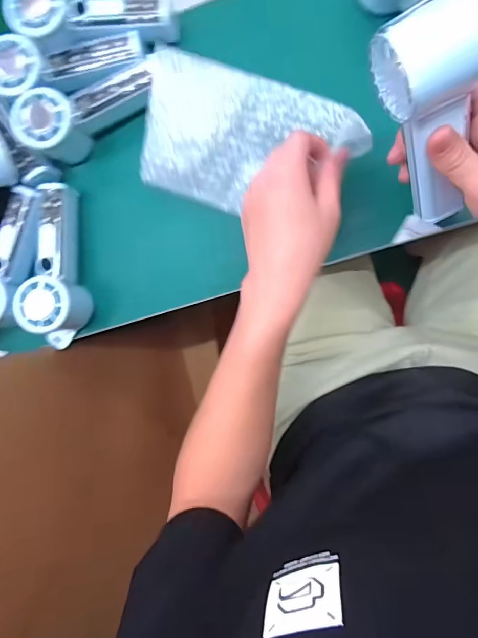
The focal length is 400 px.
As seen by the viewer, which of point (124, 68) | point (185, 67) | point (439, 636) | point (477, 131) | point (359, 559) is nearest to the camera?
point (439, 636)

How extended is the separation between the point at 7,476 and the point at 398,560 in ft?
0.971

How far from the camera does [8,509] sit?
0.328 meters

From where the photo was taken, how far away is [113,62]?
0.395 m

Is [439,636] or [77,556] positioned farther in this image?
[77,556]

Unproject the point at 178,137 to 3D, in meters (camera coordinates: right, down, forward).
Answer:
(-0.058, -0.174, 0.382)

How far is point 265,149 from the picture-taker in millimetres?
369

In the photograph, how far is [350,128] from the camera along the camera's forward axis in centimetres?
32.4

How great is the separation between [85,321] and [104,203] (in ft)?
0.441

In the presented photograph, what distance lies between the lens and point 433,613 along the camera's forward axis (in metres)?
0.181

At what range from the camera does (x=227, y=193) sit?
0.398 metres

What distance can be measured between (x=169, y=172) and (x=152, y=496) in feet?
1.181

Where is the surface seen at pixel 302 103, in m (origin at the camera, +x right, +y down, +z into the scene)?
(0.056, -0.188, 0.342)

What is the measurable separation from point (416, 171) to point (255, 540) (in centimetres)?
29.3

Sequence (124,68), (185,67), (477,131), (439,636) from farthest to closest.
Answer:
(124,68), (185,67), (477,131), (439,636)

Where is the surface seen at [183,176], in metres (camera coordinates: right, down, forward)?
(-0.054, -0.141, 0.395)

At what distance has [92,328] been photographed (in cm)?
47.3

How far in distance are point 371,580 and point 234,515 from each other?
0.163m

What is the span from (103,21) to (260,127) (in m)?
0.200

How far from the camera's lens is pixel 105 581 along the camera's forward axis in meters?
0.391

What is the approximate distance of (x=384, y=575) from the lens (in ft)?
0.695

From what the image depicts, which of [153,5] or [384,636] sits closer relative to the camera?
[384,636]
